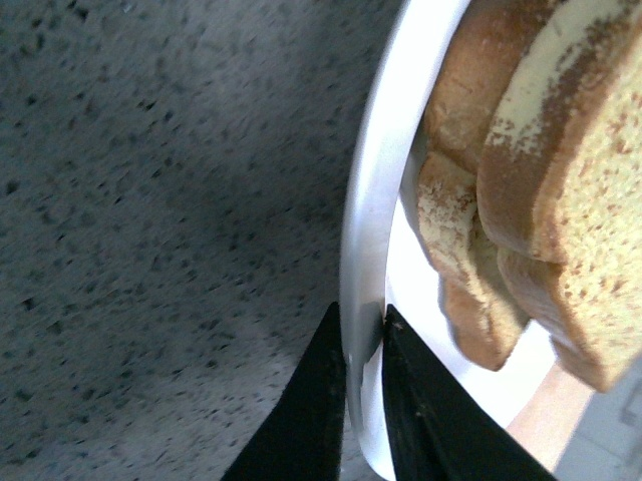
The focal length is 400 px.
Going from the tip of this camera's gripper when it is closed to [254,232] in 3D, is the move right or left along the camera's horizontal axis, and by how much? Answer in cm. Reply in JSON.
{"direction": "left", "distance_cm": 2.7}

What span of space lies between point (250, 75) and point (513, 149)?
56 millimetres

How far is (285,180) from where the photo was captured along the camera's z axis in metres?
0.103

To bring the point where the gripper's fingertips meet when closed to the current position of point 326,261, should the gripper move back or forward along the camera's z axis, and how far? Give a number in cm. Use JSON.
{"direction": "forward", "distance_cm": 2.1}

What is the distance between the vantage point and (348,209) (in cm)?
7.0

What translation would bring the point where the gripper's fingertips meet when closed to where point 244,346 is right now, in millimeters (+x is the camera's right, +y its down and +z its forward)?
(-32, 10, 10)

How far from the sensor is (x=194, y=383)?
0.105 meters

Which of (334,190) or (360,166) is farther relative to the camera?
(334,190)

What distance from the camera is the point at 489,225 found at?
82mm

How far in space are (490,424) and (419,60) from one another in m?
0.060

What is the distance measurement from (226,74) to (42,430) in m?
0.085

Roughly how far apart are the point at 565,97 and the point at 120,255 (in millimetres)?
85

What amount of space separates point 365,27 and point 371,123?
0.177 ft

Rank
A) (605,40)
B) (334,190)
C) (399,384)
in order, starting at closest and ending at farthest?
(605,40)
(399,384)
(334,190)

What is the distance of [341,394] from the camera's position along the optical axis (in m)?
0.073

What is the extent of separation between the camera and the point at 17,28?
2.46 inches

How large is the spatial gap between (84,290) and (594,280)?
108 mm

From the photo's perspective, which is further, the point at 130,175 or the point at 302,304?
the point at 302,304

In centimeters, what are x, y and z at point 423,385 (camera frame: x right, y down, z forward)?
(1.8, 2.5, 7.1)

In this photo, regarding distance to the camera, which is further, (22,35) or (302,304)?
(302,304)

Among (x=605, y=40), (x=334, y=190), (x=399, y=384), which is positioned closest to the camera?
(x=605, y=40)

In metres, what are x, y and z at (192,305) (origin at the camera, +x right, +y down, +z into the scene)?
(-0.031, 0.014, 0.097)

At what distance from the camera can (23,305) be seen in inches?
2.94

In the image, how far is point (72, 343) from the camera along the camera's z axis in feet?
0.271

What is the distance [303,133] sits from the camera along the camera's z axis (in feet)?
0.334

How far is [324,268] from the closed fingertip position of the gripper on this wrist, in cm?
2.6

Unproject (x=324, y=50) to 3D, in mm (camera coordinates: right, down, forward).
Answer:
(1, -48, 98)
